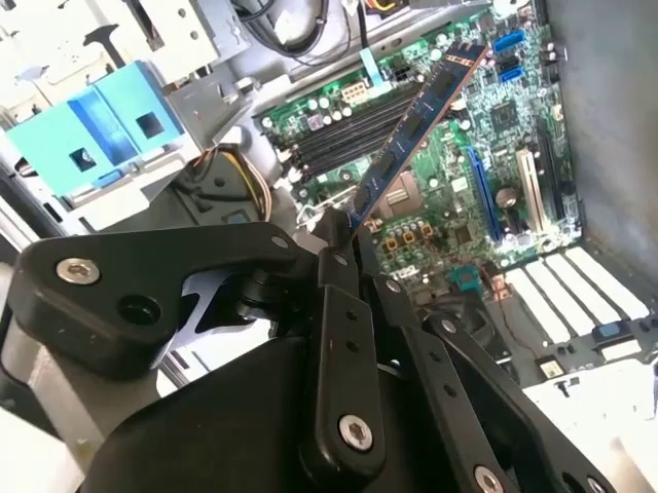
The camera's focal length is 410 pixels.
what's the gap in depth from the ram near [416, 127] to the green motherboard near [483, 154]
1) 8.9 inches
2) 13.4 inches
1
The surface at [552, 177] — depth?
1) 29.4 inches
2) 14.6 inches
2
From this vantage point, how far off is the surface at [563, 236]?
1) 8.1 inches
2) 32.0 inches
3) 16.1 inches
3
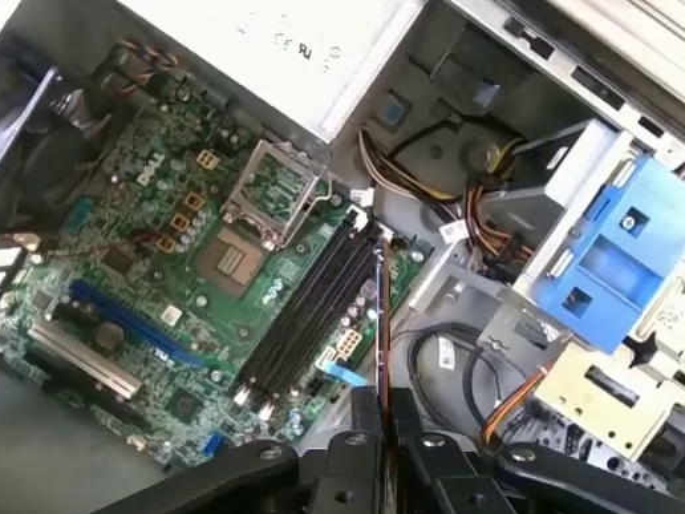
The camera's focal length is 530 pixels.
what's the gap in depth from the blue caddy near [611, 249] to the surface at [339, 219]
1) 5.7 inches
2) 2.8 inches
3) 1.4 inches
1
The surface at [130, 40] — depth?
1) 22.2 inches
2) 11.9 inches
2
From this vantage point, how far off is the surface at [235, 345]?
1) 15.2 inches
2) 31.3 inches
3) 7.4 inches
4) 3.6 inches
1
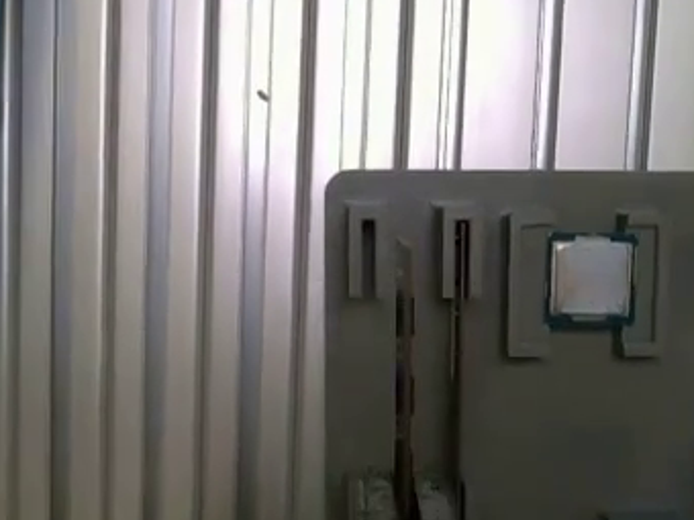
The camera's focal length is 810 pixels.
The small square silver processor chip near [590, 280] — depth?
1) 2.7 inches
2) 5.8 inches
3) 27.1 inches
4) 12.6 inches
4
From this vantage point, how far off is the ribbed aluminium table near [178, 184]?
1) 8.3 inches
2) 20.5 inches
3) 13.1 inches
3
